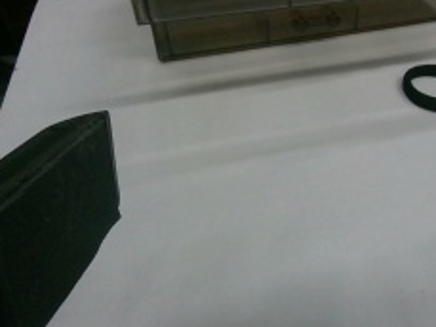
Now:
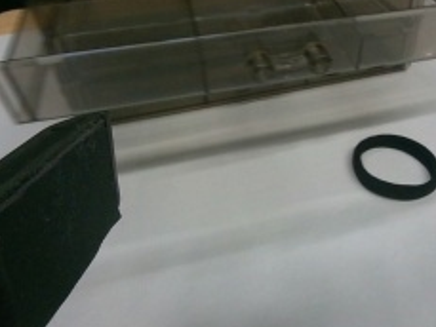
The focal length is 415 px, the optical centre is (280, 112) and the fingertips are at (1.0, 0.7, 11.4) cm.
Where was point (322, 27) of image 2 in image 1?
out of view
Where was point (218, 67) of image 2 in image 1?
out of view
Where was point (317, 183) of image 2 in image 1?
[370, 101]
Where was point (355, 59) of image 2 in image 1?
out of view
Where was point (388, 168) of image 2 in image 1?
[435, 88]
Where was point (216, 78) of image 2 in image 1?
out of view
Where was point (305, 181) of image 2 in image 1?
[361, 99]
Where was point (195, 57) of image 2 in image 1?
out of view
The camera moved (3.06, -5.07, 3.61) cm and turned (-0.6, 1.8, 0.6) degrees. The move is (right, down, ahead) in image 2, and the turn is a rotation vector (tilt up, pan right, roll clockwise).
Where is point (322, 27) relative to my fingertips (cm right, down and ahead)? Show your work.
Match in image 1: out of view, so can't triangulate
Depth ≈ 17.7 cm
Right of the camera = (x - centre x) * depth / focal length = (322 - 280) * 17.7 / 415 = 1.8 cm
Down from the camera = (y - centre y) * depth / focal length = (27 - 112) * 17.7 / 415 = -3.6 cm
From the fingertips = (right, down, depth) - fingertips = (1.8, -3.6, 17.7) - (1.0, 0.7, 11.4) = (0.8, -4.3, 6.3) cm
If I closed now, would that point be between the fingertips? no
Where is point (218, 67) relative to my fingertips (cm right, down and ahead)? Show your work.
Match in image 1: out of view, so can't triangulate
Depth ≈ 17.7 cm
Right of the camera = (x - centre x) * depth / focal length = (218 - 280) * 17.7 / 415 = -2.6 cm
Down from the camera = (y - centre y) * depth / focal length = (67 - 112) * 17.7 / 415 = -1.9 cm
From the fingertips = (right, down, depth) - fingertips = (-2.6, -1.9, 17.7) - (1.0, 0.7, 11.4) = (-3.6, -2.6, 6.3) cm
If I closed now, would that point be between the fingertips? no
